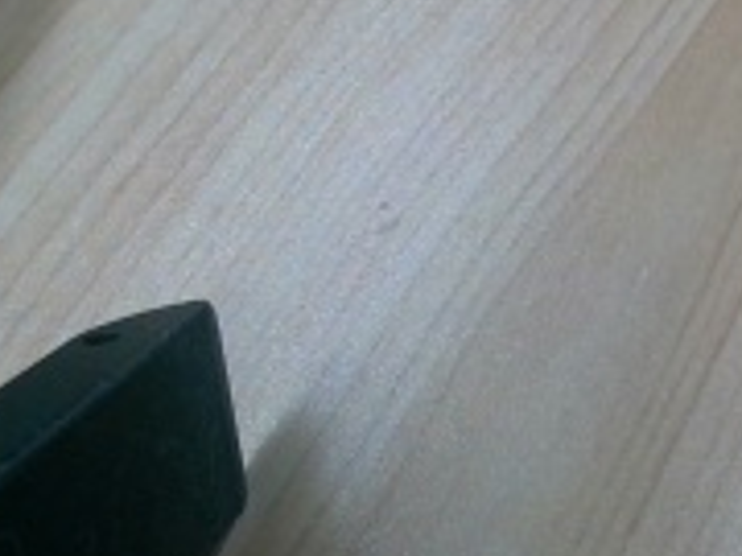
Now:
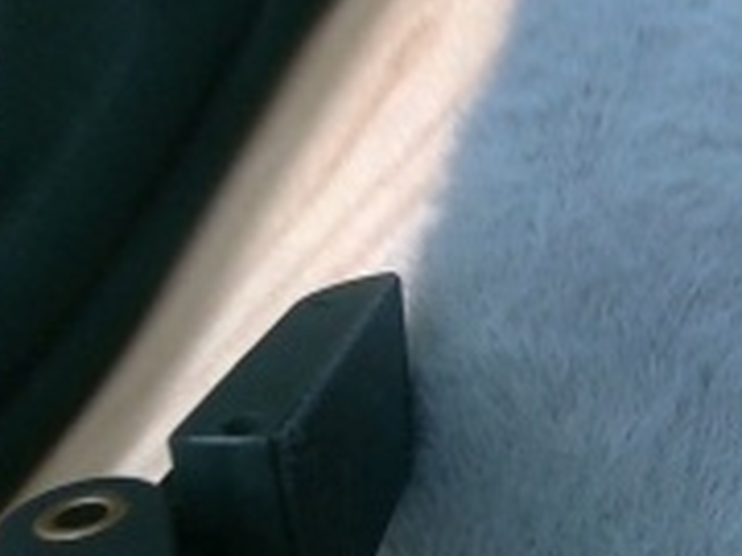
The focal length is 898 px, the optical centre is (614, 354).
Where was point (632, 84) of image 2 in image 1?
out of view
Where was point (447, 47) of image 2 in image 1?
out of view
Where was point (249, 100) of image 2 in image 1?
out of view
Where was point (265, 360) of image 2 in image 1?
on the gripper
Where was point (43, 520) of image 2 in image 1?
on the gripper
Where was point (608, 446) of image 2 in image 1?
out of view
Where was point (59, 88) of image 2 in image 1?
out of view
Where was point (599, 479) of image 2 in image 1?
out of view
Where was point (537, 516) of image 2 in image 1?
out of view
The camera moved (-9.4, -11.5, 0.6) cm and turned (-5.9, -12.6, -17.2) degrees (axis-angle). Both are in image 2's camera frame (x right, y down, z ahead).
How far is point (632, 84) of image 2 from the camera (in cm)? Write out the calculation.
Same point in image 1: out of view, so can't triangulate
Estimated depth ≈ 13.2 cm
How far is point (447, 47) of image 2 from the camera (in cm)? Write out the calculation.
Same point in image 1: out of view, so can't triangulate
Estimated depth ≈ 16.0 cm
